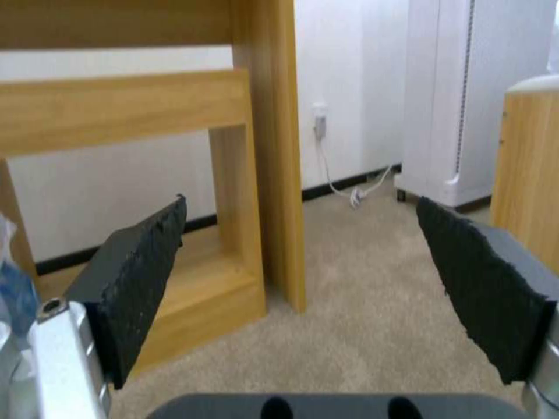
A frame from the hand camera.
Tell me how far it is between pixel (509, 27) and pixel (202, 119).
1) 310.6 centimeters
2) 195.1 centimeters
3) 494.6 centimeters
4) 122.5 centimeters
4
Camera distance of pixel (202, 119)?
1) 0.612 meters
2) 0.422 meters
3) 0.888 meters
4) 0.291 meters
1
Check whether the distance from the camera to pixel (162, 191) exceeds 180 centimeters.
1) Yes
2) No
2
